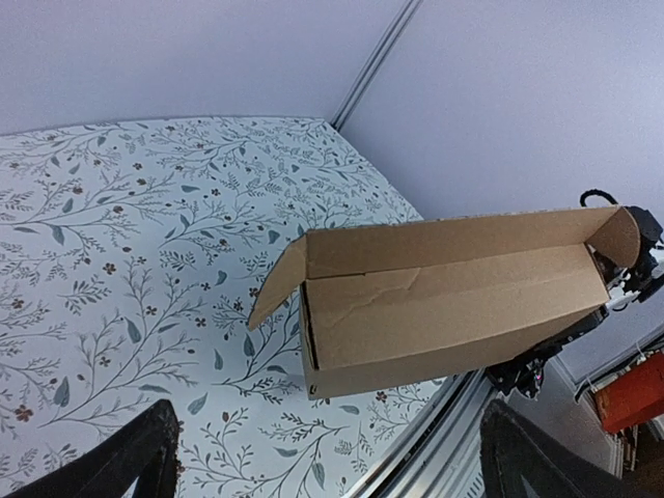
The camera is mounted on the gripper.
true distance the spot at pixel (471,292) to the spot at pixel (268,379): 0.273 meters.
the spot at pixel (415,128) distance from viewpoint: 0.894 meters.
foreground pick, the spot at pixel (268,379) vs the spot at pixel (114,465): The spot at pixel (114,465).
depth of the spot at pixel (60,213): 0.389 meters.
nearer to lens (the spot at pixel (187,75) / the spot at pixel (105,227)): The spot at pixel (105,227).
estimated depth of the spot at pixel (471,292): 0.230 meters.
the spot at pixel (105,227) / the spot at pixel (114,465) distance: 0.447 meters.
